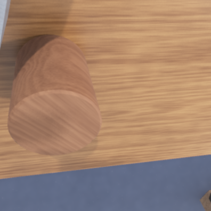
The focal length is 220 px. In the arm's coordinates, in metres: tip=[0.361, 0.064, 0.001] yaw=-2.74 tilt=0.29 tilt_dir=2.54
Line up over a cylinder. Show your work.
Cylinder: at (52, 98)
Where the gripper would land: (82, 111)
Offset right in the picture ≈ -0.015 m
Offset up in the picture ≈ 0.013 m
Picture right, in the arm's axes = (cos(yaw), sin(yaw)) = (cos(-2.74), sin(-2.74)) = (-0.920, -0.391)
Picture up, in the arm's axes = (-sin(yaw), cos(yaw)) = (0.391, -0.920)
Move = offset right · picture right + offset up · picture up = -0.015 · (-0.920, -0.391) + 0.013 · (0.391, -0.920) = (0.019, -0.006) m
Target = tip + move = (0.361, 0.064) + (0.019, -0.006) = (0.380, 0.058) m
Length of the move = √(0.019² + (-0.006)²) = 0.01992 m
Lined up before moving (within 0.02 m)? 0.01992 < 0.02, so yes
